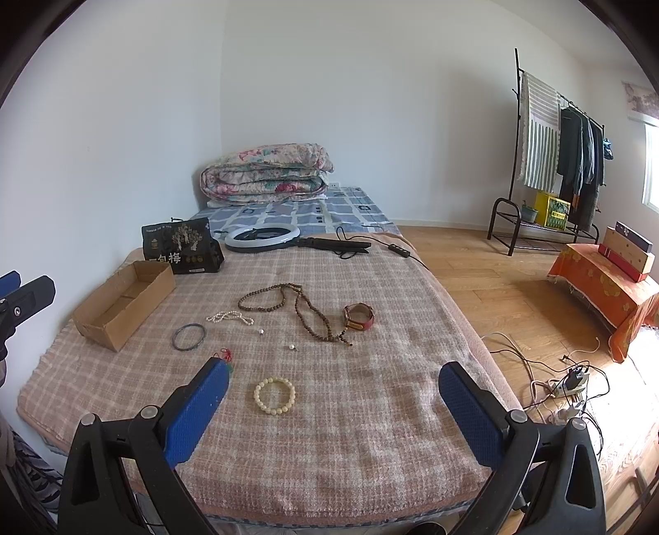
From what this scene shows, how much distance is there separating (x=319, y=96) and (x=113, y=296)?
1.699m

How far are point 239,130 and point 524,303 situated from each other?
6.868 feet

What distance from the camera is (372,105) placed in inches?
56.88

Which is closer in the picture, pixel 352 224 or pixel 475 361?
pixel 475 361

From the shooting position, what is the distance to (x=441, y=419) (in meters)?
0.276

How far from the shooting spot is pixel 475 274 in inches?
50.61

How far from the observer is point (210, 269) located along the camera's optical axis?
1.990 ft

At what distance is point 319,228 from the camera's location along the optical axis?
3.036 feet

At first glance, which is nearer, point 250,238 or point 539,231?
point 250,238

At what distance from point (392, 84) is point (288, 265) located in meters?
1.665

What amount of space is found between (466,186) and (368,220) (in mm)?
1330

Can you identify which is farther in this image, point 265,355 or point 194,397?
point 265,355

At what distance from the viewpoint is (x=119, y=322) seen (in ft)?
1.143

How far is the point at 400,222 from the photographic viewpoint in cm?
192.8

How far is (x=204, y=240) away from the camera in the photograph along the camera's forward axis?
575mm

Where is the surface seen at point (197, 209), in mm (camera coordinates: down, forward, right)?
(-443, 1269, -770)

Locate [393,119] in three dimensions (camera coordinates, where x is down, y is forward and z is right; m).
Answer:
(-1.205, 1.502, 0.453)

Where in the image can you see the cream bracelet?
[275,395]
